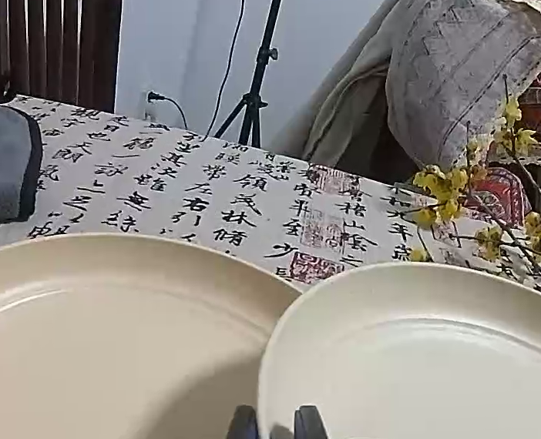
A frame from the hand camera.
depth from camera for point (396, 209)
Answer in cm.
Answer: 44.2 centimetres
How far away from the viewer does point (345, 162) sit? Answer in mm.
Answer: 1077 millimetres
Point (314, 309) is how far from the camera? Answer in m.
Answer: 0.198 metres
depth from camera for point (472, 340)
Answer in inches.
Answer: 9.0 inches
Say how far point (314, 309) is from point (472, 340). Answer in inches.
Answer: 3.1 inches
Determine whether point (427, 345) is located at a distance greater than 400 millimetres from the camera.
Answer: no
